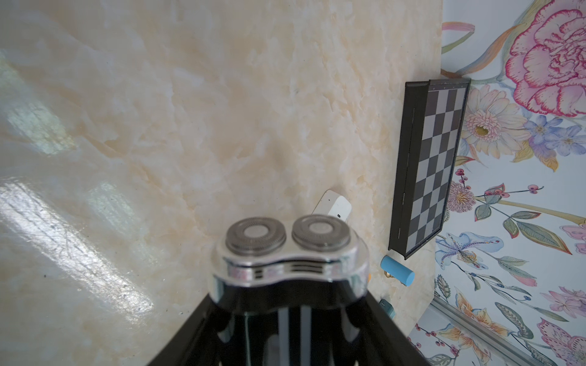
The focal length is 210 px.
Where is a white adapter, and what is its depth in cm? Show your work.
Pixel: (332, 205)
Endpoints: (319, 200), (348, 215)
Apparent span = sqrt((348 - 319)^2 + (215 - 200)^2) = 33 px
Actual span ≈ 4.6 cm
Distance = focal length * actual span / apparent span = 210 * 4.6 / 33 = 29.3 cm
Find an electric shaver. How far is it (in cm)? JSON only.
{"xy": [286, 241], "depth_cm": 6.6}
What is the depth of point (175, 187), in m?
0.19
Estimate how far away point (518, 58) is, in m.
0.33
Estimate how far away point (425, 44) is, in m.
0.35
